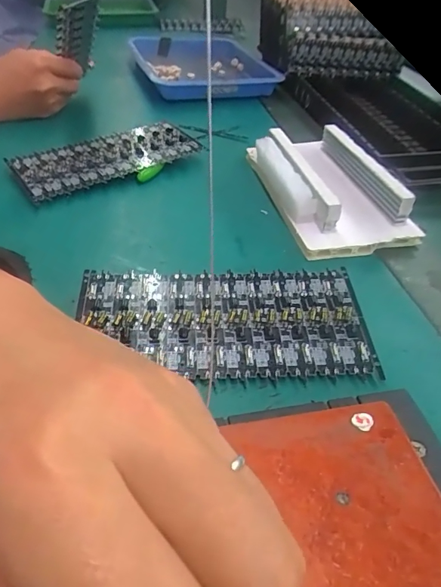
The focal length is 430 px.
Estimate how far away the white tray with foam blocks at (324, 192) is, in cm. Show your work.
Opposite edges: (246, 150), (424, 236)
Actual span ≈ 16.3 cm
Span in pixels = √((424 - 246)² + (236 - 150)²) = 198 px
Distance = focal length × actual span / span in pixels = 430 × 16.3 / 198 = 35.4 cm
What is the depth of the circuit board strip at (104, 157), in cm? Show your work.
Opposite edges: (18, 181), (195, 140)
Actual span ≈ 16.7 cm
Span in pixels = √((195 - 18)² + (181 - 140)²) = 182 px
Distance = focal length × actual span / span in pixels = 430 × 16.7 / 182 = 39.5 cm
